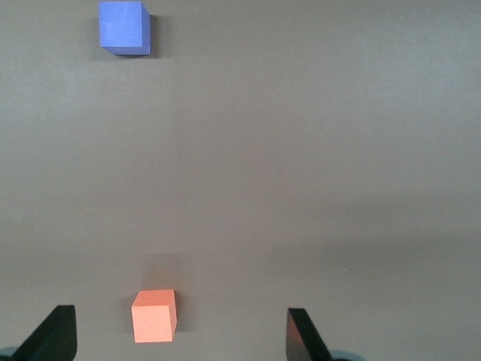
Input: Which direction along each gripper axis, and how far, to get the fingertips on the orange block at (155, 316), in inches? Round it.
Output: Using the gripper's own axes, the move from the fingertips to the orange block at (155, 316) is 3 inches to the left, 8 inches down and 15 inches forward.
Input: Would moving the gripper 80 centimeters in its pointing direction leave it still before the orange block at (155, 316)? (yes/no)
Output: No.
